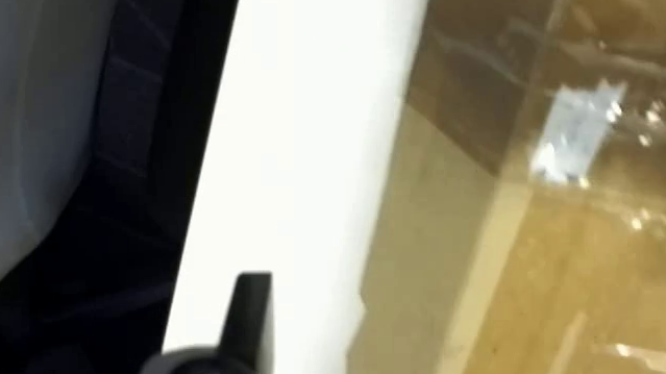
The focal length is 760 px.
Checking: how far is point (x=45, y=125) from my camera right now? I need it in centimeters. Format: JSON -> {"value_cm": 53.8}
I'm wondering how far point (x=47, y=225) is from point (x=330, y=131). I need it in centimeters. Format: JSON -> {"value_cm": 39.2}
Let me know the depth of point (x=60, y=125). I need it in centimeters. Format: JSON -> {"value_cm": 56.2}
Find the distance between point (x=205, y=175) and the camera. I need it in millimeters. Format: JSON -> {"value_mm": 293}
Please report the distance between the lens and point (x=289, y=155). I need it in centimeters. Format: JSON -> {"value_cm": 27.6}
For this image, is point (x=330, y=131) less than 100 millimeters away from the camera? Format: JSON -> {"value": false}
